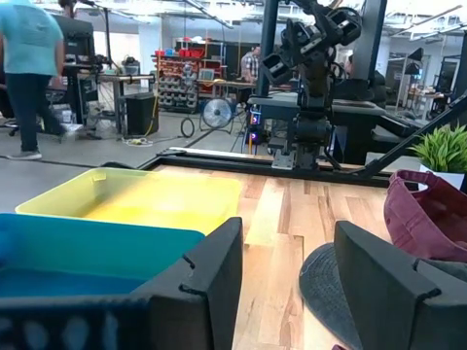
The gripper is lined up with the stitched brim once it moves 51 millimeters to the right and 174 millimeters down.
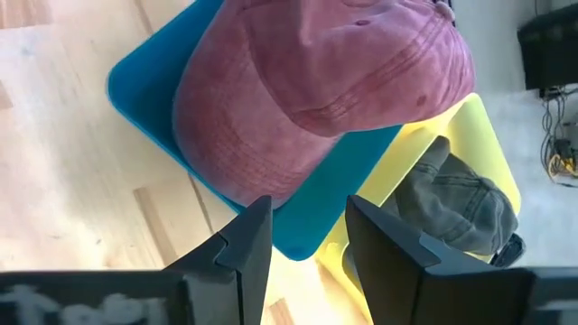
The gripper is lined up with the maroon cap at (330, 49) once it moves 13 millimeters to the right and 58 millimeters up.
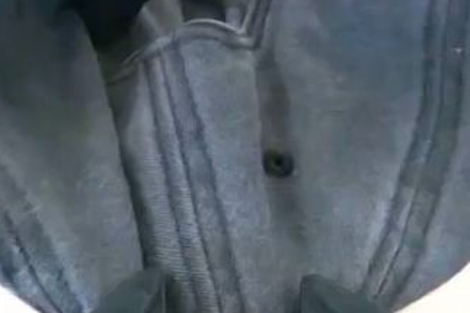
The gripper is lined up with the grey cap once it moves 27 millimeters to the right and 34 millimeters up.
